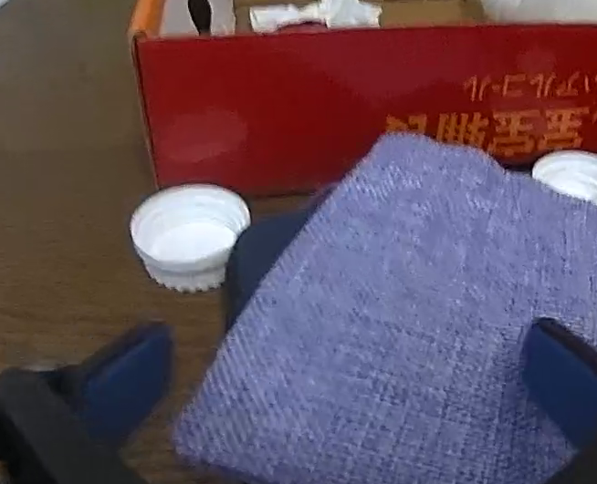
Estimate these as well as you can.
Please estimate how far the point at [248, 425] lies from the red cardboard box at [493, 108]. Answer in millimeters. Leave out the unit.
160
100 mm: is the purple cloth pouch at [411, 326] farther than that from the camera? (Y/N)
Y
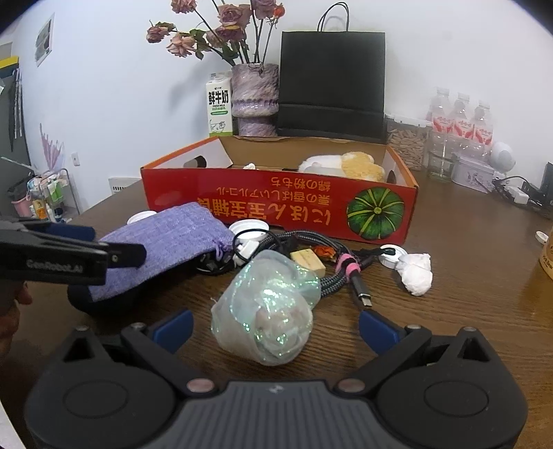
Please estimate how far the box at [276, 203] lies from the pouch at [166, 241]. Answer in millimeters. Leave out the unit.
118
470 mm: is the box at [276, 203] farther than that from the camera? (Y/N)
N
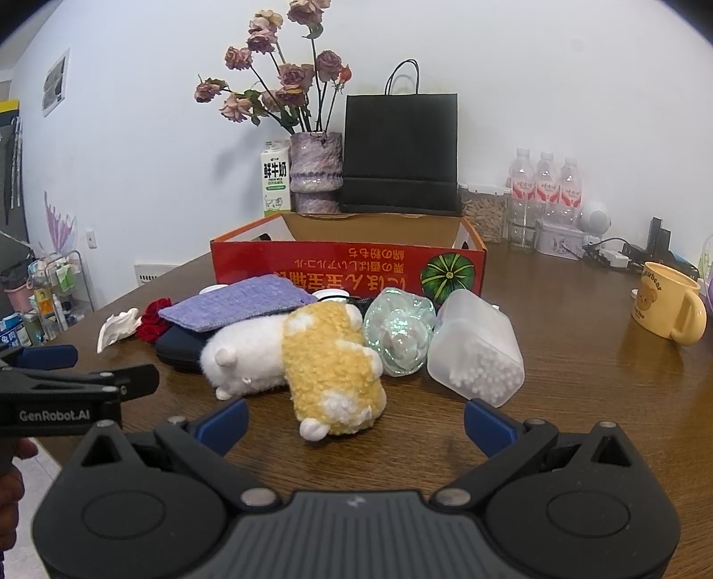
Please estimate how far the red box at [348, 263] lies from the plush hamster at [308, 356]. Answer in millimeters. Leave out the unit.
183
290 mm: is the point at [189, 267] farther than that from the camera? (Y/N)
Y
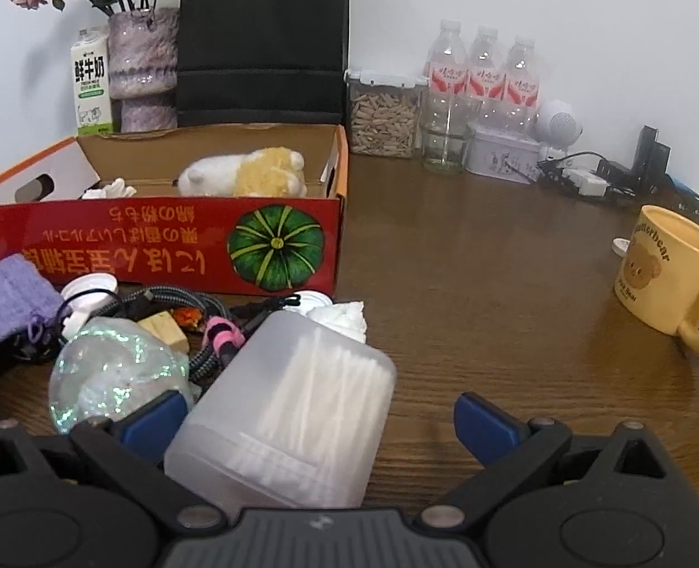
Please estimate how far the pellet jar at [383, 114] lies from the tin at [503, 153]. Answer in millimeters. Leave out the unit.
180
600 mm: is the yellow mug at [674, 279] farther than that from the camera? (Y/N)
N
